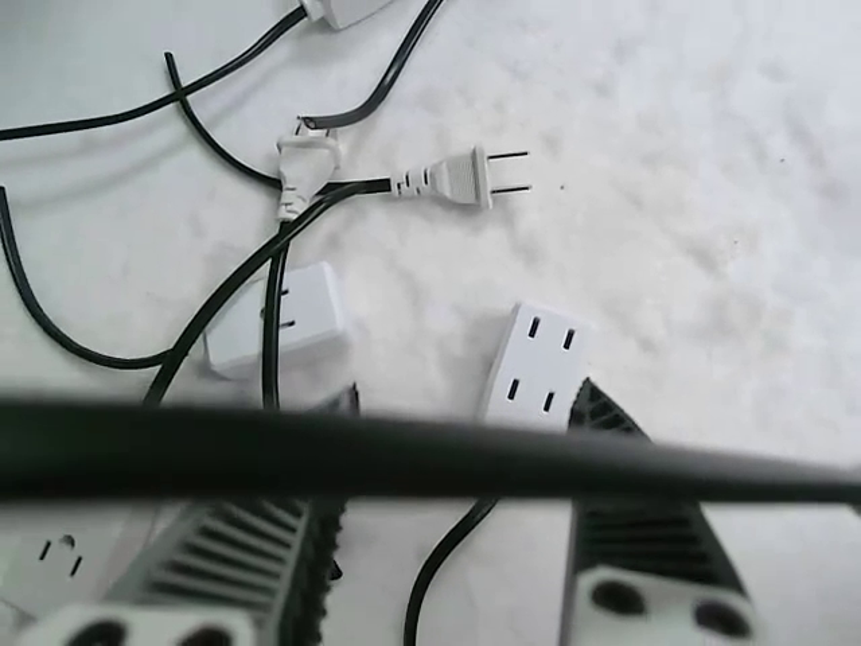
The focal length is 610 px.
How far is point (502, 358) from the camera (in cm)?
17.8
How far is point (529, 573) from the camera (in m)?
0.17
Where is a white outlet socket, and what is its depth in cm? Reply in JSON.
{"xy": [67, 561], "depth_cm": 17.7}
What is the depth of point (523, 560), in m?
0.18
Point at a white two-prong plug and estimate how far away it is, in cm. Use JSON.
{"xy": [459, 178], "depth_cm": 19.6}
